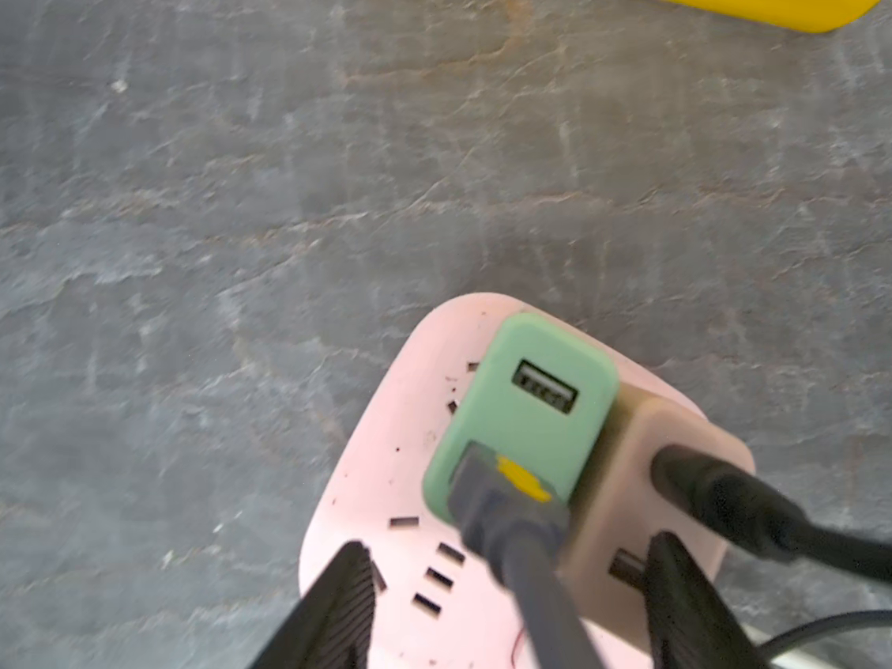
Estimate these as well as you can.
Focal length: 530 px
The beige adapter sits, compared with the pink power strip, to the right in the photo.
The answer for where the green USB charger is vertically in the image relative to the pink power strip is up.
